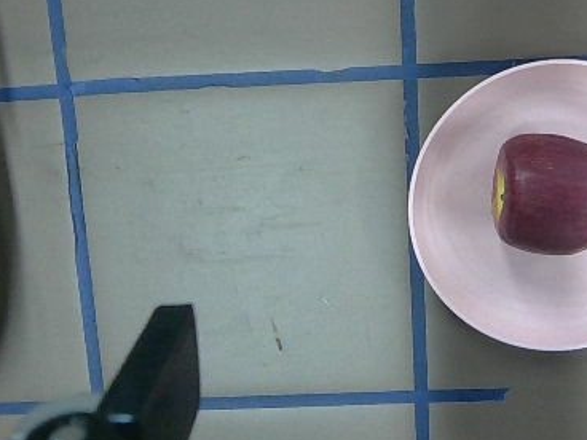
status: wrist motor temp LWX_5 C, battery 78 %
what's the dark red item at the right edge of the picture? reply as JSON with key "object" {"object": "apple"}
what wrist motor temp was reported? LWX_5 C
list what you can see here A dark red apple, a pink dish, blue tape lines on a grey surface, and a black gripper finger.
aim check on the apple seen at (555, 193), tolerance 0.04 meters No
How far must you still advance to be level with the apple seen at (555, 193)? 0.275 meters
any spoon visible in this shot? No, there's no spoon in view.
